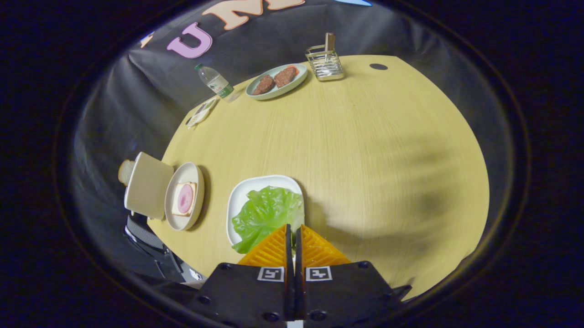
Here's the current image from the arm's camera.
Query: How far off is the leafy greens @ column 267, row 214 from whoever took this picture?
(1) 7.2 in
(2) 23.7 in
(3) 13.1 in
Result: (1) 7.2 in
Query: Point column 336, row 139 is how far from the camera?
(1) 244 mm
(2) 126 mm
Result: (1) 244 mm
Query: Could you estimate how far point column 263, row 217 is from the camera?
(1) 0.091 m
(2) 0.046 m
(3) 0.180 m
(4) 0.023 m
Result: (3) 0.180 m
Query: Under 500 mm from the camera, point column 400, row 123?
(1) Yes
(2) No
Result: (1) Yes
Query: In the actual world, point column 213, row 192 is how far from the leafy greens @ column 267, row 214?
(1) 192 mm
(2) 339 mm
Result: (1) 192 mm
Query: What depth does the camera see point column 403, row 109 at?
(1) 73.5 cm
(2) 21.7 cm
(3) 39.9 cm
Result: (2) 21.7 cm
